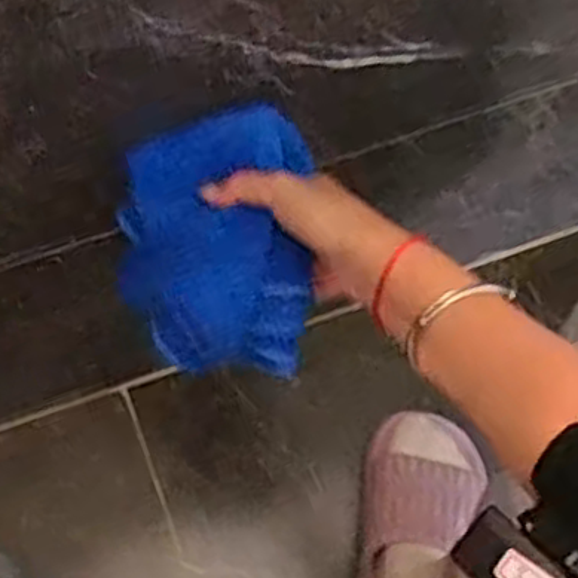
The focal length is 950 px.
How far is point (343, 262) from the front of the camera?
19.77 inches

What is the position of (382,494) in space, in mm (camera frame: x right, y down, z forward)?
(77, 170, 792)

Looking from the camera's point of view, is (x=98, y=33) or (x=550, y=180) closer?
(x=98, y=33)

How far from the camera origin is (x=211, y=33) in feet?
1.62

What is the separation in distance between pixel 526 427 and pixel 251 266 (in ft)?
0.63

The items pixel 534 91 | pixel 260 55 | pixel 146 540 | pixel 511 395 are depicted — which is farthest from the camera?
pixel 146 540

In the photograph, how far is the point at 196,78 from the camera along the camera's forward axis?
526 millimetres

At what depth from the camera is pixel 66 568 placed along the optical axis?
805mm

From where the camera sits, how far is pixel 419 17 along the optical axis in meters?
0.56

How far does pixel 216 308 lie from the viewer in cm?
55.9

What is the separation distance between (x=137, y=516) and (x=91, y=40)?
47.8 cm

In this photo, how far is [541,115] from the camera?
0.73 meters

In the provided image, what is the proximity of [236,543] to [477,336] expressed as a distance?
0.45 metres

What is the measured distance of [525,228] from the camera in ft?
2.83

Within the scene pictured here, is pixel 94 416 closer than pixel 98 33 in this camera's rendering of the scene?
No

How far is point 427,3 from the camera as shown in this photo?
1.809 feet

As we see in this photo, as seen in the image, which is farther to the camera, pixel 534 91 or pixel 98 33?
pixel 534 91

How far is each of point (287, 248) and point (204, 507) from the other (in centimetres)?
36.3

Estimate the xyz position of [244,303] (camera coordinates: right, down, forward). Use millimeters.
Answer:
(-26, 9, 557)

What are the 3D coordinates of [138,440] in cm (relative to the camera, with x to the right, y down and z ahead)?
(-13.4, 13.5, 83.5)

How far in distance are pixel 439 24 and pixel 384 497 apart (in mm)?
393

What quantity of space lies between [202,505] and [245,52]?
1.467 ft

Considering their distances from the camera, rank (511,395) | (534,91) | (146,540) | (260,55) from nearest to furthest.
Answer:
(511,395), (260,55), (534,91), (146,540)
